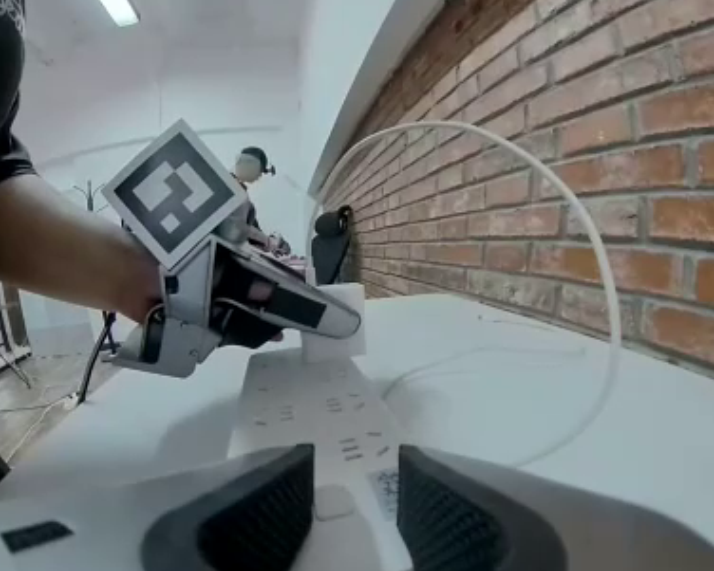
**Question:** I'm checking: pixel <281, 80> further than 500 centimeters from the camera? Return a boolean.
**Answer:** False

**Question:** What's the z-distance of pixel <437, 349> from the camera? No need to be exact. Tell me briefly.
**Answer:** 33 centimeters, roughly.

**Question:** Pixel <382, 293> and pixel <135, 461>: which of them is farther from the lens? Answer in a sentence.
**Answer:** Pixel <382, 293> is deeper.

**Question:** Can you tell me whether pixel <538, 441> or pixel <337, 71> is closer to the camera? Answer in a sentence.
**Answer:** I'd say pixel <538, 441>.

